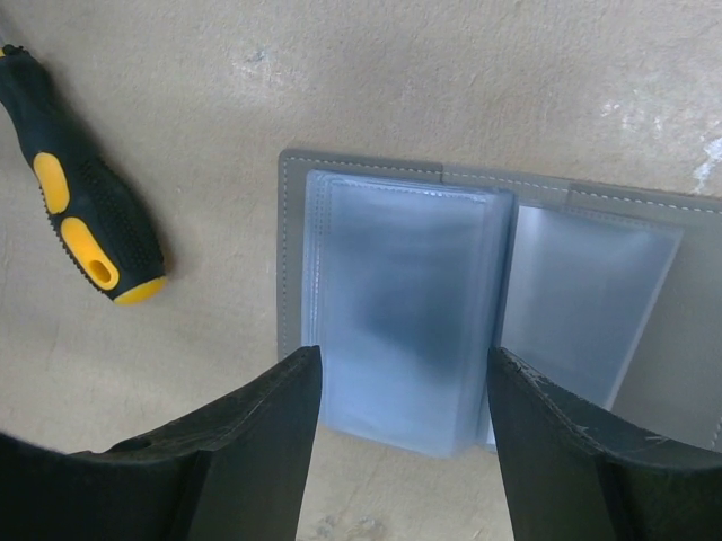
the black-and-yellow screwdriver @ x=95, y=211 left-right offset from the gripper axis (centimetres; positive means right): -11
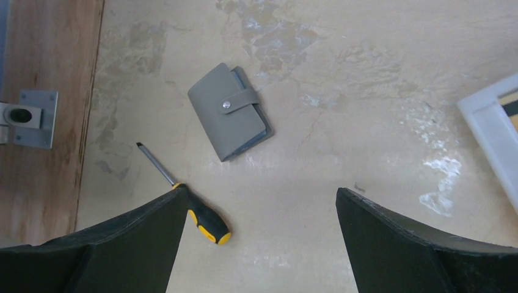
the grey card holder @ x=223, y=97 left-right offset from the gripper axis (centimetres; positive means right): -5
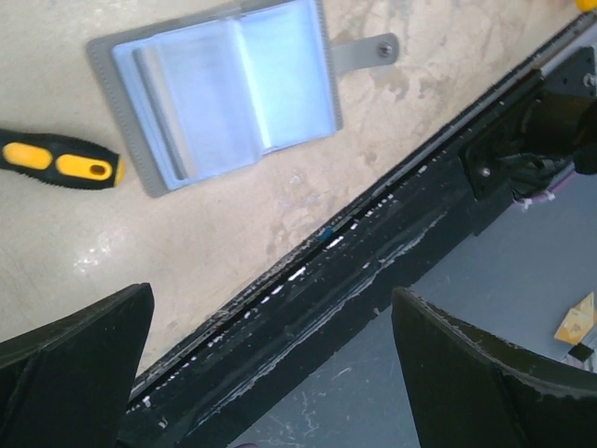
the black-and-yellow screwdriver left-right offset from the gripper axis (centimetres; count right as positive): -12
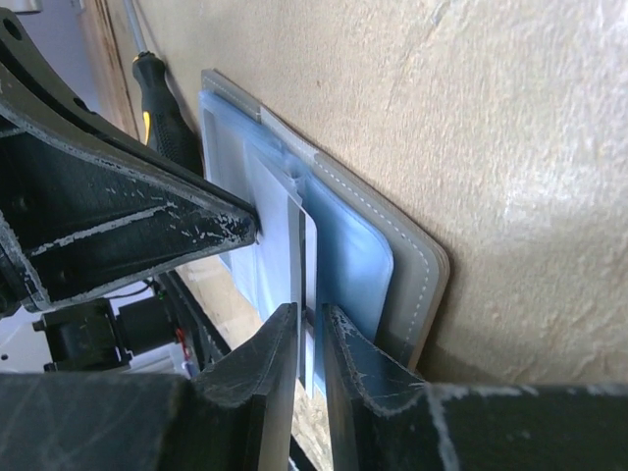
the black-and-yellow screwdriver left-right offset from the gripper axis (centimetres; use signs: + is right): -8
